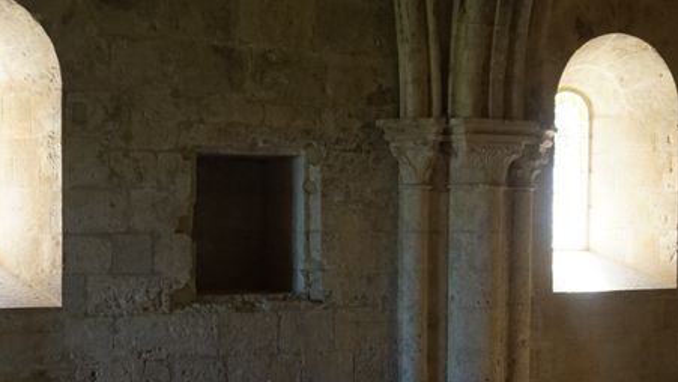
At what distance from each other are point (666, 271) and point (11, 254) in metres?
4.69

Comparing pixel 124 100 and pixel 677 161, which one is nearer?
pixel 124 100

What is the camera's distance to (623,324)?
7813 millimetres

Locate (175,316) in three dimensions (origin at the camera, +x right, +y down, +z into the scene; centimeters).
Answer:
(-98, 75, 644)

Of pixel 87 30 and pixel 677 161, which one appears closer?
pixel 87 30

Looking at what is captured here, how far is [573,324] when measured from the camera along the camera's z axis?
7.63m

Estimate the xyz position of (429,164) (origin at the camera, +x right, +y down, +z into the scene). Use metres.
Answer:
(0.57, -0.16, 6.89)

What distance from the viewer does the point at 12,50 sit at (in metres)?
6.46

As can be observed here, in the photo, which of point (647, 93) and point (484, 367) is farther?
point (647, 93)

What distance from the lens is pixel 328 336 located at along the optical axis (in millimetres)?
6851

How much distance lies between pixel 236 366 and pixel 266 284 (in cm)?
80

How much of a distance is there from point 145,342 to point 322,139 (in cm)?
168

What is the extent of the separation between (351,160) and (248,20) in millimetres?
1083

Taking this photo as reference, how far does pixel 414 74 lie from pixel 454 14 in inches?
17.7

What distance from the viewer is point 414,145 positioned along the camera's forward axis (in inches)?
270

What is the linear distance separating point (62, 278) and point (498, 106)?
113 inches

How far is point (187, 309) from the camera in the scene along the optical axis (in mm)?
6475

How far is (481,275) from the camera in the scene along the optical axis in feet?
22.5

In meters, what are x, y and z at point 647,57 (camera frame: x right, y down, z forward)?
(2.24, -0.96, 8.00)

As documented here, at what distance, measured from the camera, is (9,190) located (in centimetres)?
666

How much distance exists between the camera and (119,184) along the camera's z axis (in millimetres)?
6298
